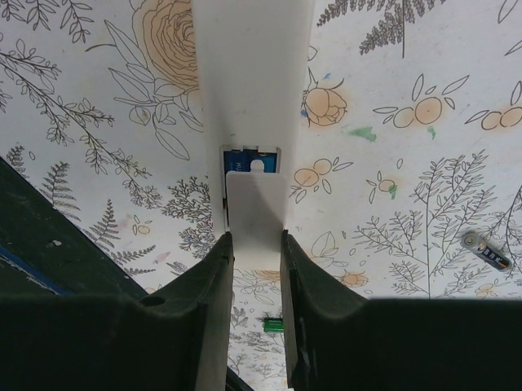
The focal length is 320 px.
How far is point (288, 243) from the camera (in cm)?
12.7
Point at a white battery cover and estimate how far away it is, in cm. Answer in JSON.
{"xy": [254, 204], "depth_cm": 13.3}
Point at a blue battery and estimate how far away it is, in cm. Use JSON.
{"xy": [245, 154], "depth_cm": 12.4}
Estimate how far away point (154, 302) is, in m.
0.07
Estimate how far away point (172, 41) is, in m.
0.12
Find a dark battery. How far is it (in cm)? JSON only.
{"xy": [487, 250], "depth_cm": 18.6}
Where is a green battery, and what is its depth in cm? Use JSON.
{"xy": [273, 325], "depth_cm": 26.8}
